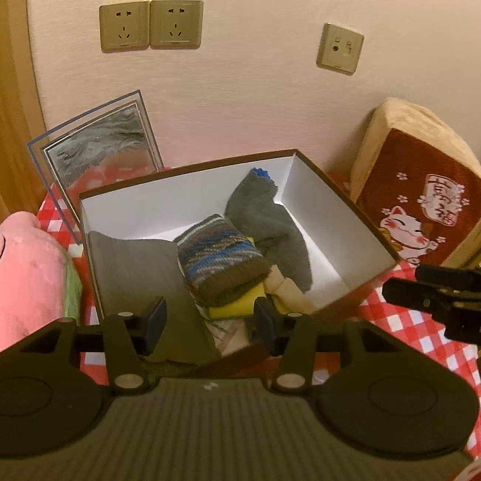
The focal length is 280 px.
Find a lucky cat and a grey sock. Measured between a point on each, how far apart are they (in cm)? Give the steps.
Lucky cat: at (408, 234), depth: about 39.5 cm
Grey sock: at (252, 211), depth: about 41.3 cm
Offset in the image plane: about 28.8 cm
Depth offset = 41.3 - 39.5 = 1.8 cm
Straight-line distance = sqrt(offset in the image plane^2 + depth offset^2) = sqrt(28.8^2 + 1.8^2) = 28.9 cm
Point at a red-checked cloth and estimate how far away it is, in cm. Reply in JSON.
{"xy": [414, 328], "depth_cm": 34.5}
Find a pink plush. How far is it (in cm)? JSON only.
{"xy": [12, 279], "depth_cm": 21.2}
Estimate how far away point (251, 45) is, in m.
0.39
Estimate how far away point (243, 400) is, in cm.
5.4
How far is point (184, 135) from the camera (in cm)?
51.8
